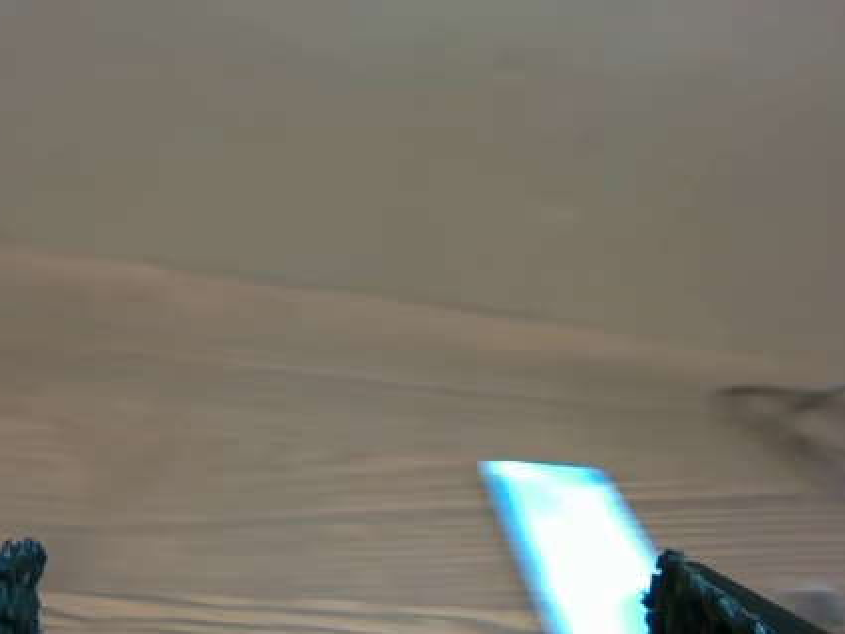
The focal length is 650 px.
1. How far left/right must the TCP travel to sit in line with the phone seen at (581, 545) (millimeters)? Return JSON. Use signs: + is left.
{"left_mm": -129}
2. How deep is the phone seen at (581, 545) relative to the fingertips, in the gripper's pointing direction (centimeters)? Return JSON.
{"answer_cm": 20.9}
